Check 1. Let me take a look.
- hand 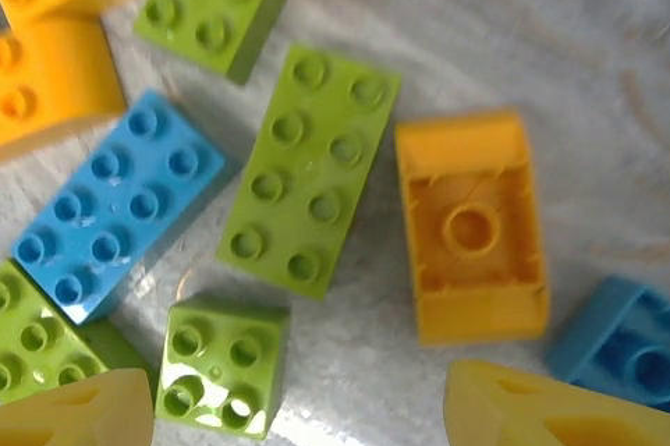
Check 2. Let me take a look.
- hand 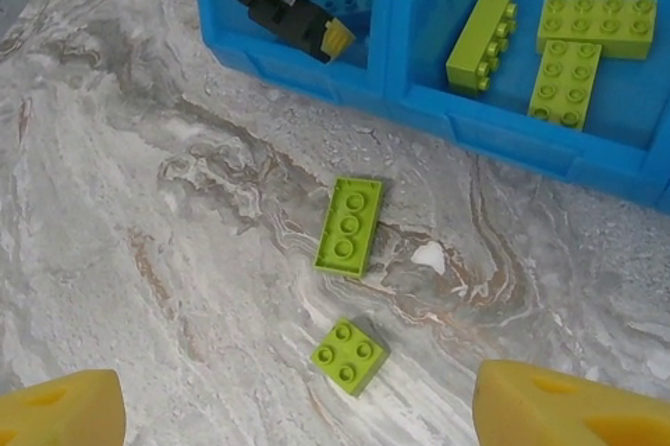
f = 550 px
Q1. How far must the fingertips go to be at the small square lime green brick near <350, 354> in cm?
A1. 22.6

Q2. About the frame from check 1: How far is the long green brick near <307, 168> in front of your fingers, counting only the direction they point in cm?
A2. 6.4

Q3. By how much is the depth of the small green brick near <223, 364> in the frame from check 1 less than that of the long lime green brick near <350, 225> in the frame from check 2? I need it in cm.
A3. 20.5

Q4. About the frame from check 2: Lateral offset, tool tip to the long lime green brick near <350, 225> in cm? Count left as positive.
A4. -3.8

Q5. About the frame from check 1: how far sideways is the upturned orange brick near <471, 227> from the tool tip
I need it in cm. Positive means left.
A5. -4.5

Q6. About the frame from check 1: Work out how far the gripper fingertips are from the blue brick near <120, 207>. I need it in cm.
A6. 8.3

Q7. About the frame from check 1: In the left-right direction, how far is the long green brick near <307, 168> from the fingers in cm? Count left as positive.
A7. -0.3

